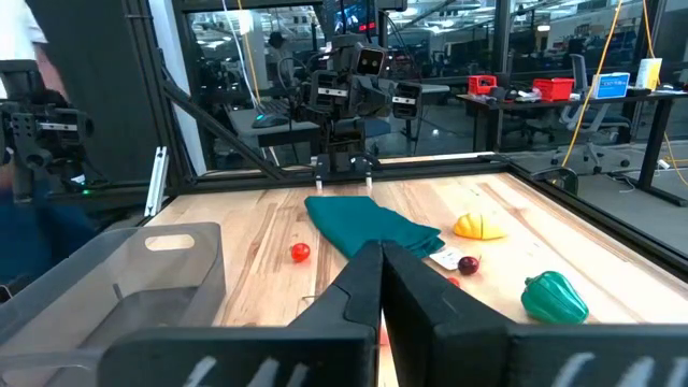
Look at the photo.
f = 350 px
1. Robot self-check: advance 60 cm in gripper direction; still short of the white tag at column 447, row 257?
no
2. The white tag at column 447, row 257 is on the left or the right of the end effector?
That's right.
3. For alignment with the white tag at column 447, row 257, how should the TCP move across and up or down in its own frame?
You'd move 11.4 cm right and 17.9 cm down.
